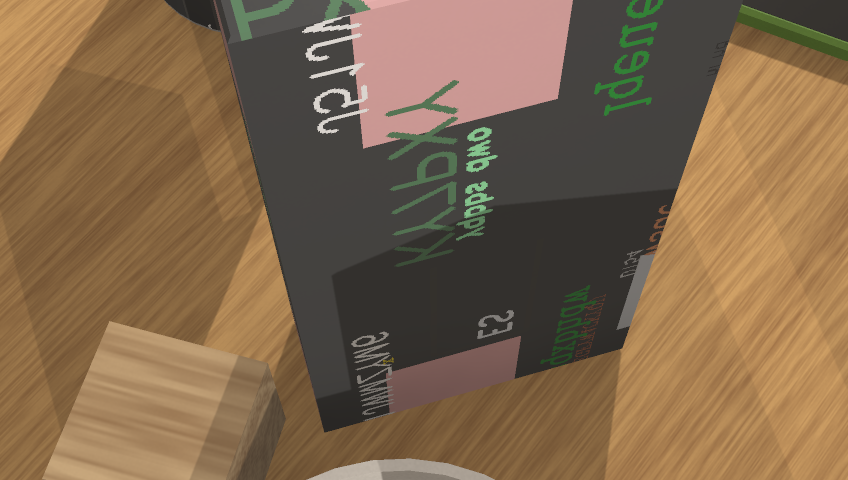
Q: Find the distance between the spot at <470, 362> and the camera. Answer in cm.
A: 33.2
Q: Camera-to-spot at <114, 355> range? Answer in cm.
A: 31.4
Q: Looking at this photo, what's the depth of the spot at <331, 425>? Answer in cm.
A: 34.4
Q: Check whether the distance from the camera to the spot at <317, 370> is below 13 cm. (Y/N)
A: N.
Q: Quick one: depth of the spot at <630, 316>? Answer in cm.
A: 33.7
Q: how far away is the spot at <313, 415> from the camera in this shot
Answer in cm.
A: 35.0
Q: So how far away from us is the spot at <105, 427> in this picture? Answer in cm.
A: 30.5
